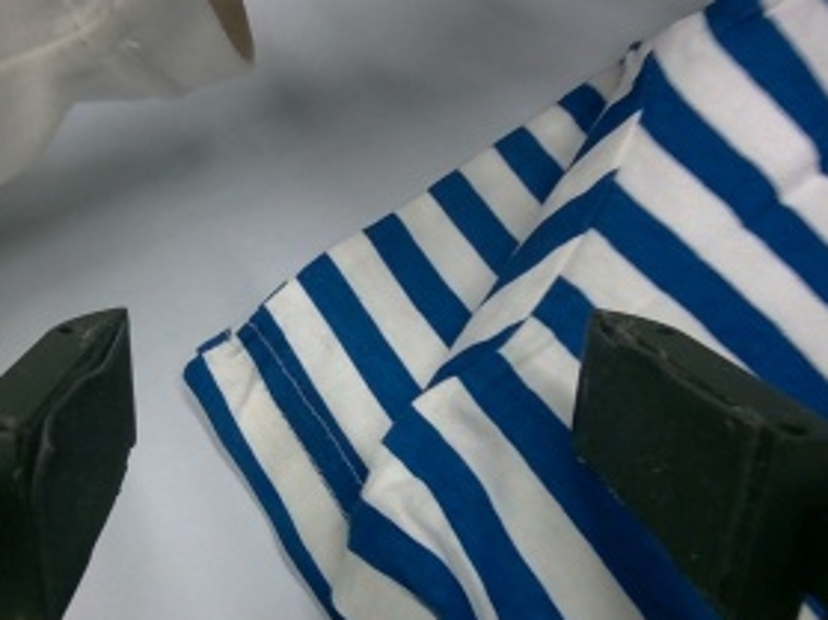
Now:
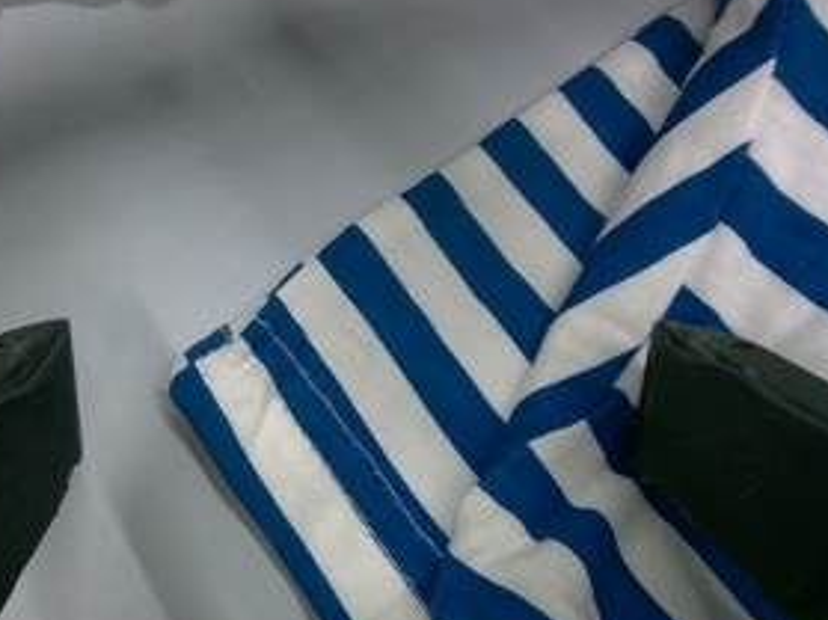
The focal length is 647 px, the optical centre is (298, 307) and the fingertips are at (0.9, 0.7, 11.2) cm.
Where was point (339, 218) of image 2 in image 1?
[314, 248]
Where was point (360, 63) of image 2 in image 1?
[342, 130]
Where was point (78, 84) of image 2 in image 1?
[132, 151]
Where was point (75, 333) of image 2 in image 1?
[131, 322]
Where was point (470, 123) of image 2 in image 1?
[424, 174]
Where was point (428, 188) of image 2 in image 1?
[385, 225]
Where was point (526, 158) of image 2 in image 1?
[463, 200]
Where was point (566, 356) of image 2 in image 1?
[469, 337]
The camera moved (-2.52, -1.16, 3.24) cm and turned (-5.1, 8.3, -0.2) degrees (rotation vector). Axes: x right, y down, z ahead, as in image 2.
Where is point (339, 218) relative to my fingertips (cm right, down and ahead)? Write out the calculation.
Match in image 1: (314, 248)
Lens distortion: small
Without the rotation = (314, 248) rotated by (5.1, -8.3, 0.2) degrees = (220, 188)
Shift in x = 220 - 339 = -119 px
Pixels from centre = 220 - 298 = -78 px
Depth = (focal length · move right - pixels from centre · move ahead) / shift = (647 · (-2.52) - (-78) · 3.24) / (-119) = (-1630.44 - (-252.72)) / (-119) = -1377.72 / (-119) = 11.6 cm
Right of the camera = (x - centre x) · depth / focal length = (339 - 298) · 11.6 / 647 = 0.7 cm
Down from the camera = (y - centre y) · depth / focal length = (218 - 307) · 11.6 / 647 = -1.6 cm
Offset = (right, down, depth) - fingertips = (0.7, -1.6, 11.6) - (0.9, 0.7, 11.2) = (-0.2, -2.3, 0.4) cm
Between the fingers? no
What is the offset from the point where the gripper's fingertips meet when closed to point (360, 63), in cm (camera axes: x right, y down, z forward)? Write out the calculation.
Match in image 1: (342, 130)
Lens distortion: small
Without the rotation = (342, 130) rotated by (5.1, -8.3, 0.2) degrees = (249, 66)
Shift in x = 249 - 360 = -111 px
Pixels from centre = 249 - 298 = -49 px
Depth = (focal length · move right - pixels from centre · move ahead) / shift = (647 · (-2.52) - (-49) · 3.24) / (-111) = (-1630.44 - (-158.76)) / (-111) = -1471.68 / (-111) = 13.3 cm
Right of the camera = (x - centre x) · depth / focal length = (360 - 298) · 13.3 / 647 = 1.3 cm
Down from the camera = (y - centre y) · depth / focal length = (63 - 307) · 13.3 / 647 = -5.0 cm
Offset = (right, down, depth) - fingertips = (1.3, -5.0, 13.3) - (0.9, 0.7, 11.2) = (0.4, -5.7, 2.1) cm
Between the fingers? no
